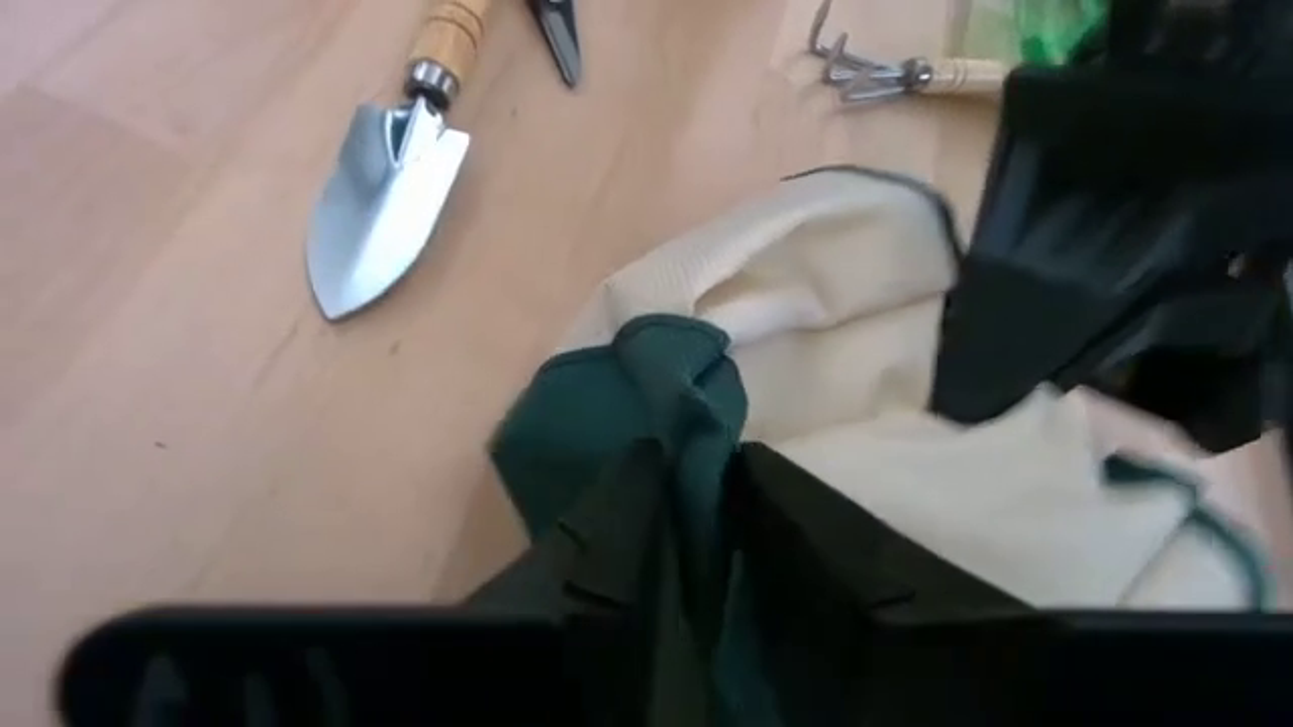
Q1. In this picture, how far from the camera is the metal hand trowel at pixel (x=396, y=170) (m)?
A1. 0.186

